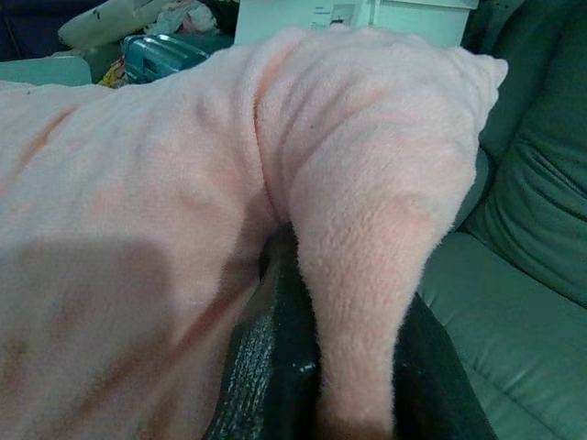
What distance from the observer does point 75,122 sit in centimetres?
13.1

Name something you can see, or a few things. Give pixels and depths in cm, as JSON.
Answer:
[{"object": "pillow", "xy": [348, 276], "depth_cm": 5.9}]

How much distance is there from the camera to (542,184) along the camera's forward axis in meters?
0.72

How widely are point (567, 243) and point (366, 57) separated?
0.76 metres

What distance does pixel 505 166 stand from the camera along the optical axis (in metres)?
0.81

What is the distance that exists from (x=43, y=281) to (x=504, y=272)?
2.674 ft

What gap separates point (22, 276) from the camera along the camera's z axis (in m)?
0.10

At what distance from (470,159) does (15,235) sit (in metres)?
0.12

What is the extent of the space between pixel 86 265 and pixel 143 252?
0.047 ft

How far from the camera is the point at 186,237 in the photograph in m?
0.10

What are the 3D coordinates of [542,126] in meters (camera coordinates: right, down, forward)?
(0.483, -0.176, 0.739)

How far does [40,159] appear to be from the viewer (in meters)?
0.12

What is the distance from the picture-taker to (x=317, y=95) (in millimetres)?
93

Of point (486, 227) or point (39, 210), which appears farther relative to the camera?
point (486, 227)

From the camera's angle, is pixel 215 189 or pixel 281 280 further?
pixel 215 189

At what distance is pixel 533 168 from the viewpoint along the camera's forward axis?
0.74m

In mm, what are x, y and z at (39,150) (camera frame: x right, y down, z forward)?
(-85, -22, 124)

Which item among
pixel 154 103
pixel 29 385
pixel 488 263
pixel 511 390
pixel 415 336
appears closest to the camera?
pixel 415 336
